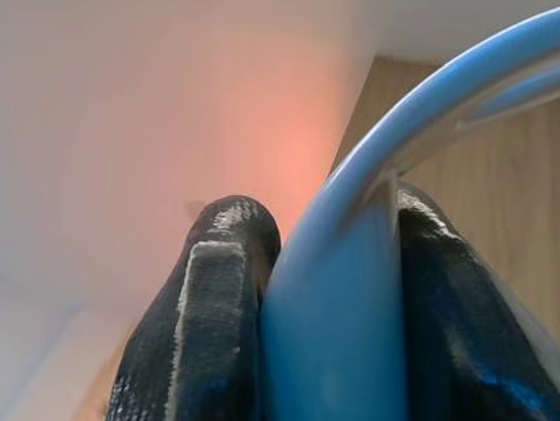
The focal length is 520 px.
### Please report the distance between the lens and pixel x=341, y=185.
6.5cm

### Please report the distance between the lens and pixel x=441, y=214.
7.6cm

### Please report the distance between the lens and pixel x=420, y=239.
7.1cm

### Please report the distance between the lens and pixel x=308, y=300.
6.5cm

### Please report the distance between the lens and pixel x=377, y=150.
6.4cm

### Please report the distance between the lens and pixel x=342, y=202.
6.5cm

